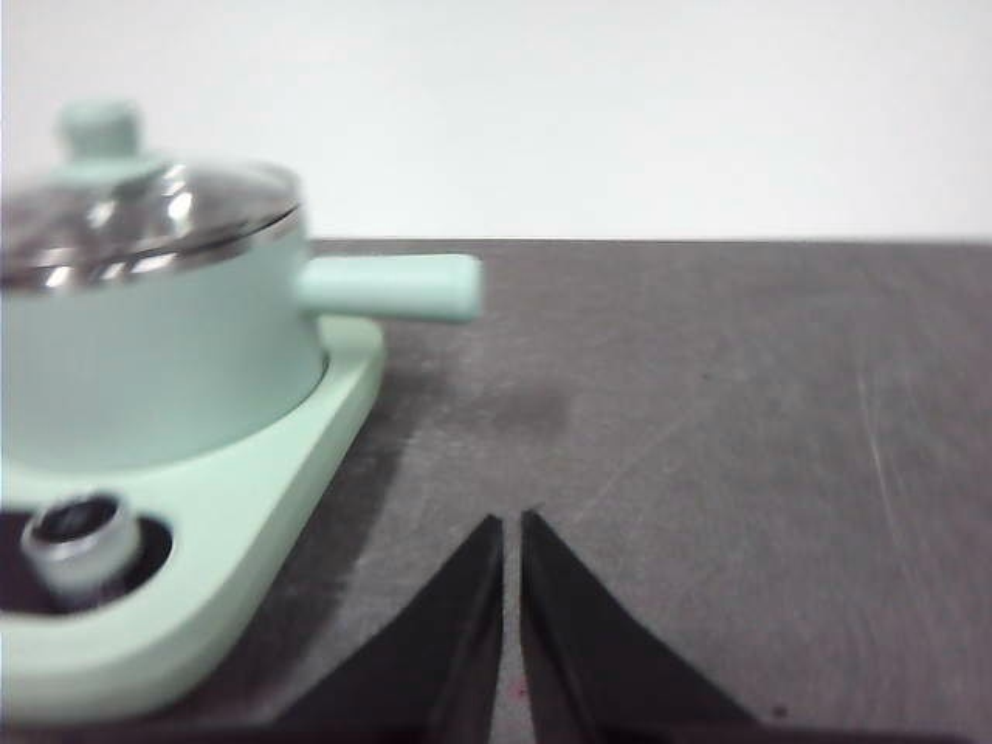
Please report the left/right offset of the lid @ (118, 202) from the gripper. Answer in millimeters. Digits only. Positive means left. 163
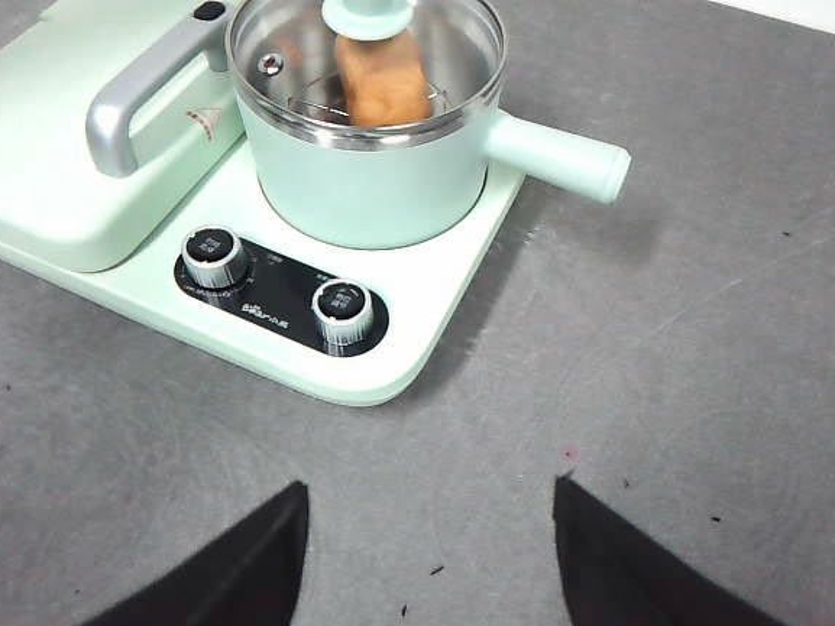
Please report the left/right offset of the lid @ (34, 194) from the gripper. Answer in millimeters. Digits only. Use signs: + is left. 224
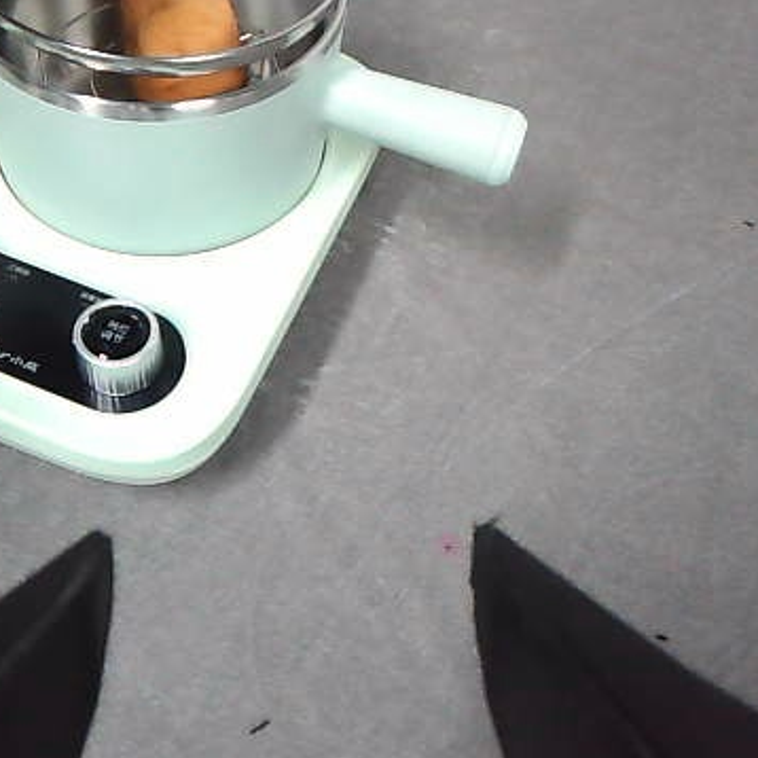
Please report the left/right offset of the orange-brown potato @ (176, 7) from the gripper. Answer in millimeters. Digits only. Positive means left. 45
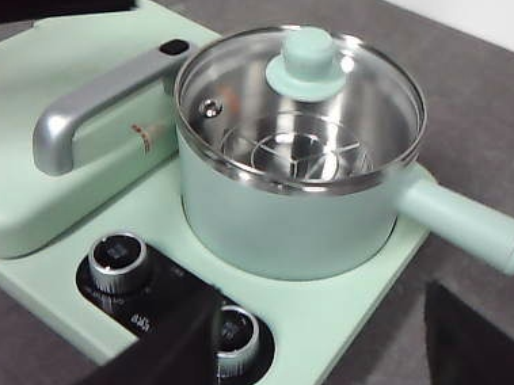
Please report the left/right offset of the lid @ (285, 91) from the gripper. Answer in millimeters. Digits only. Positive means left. 21
